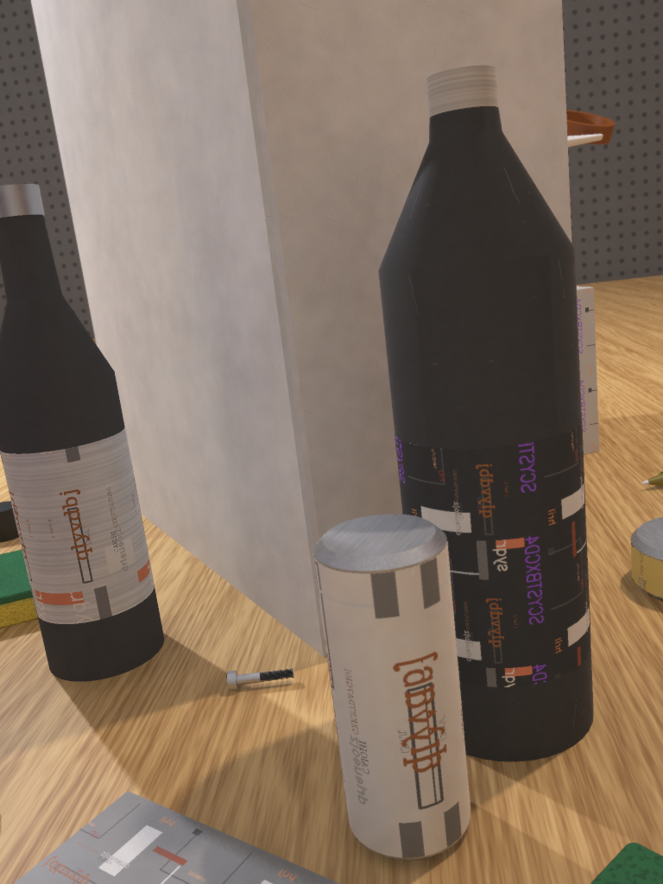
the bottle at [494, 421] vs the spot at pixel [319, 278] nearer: The bottle at [494, 421]
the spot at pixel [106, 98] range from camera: 608mm
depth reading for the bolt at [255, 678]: 456mm
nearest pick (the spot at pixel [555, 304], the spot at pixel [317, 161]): The spot at pixel [555, 304]
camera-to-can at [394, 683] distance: 293mm
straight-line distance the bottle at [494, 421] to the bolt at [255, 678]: 225mm
